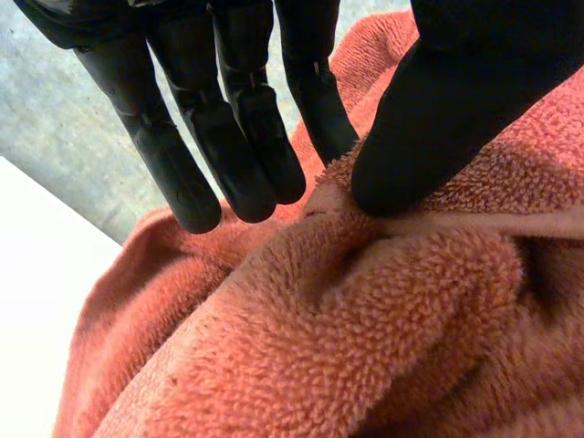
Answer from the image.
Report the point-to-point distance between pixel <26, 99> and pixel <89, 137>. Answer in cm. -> 7.8 centimeters
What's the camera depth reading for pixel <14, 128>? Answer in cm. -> 42.3 centimeters
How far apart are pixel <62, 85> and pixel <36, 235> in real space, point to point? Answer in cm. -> 18.4 centimeters
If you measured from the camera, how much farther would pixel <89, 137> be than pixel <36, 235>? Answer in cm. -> 6.2 centimeters
